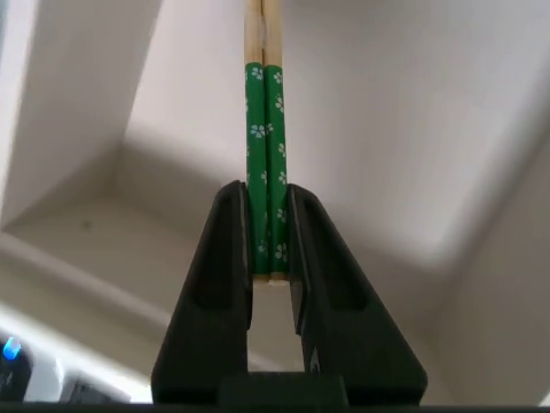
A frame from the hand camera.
(1) Range to the chopsticks seen at <262, 103>? Round it.
Solution: about 14 cm
(2) What depth does the camera see the point at <23, 305> at? Round it.
Solution: about 20 cm
(3) Please tell me whether the point at <196, 124> or the point at <119, 301> is farther from the camera.
Solution: the point at <196, 124>
(4) Estimate the camera's range to the point at <405, 103>. Round it.
Solution: about 31 cm
(5) Camera-to-point at <151, 141> range? Round it.
Solution: about 35 cm
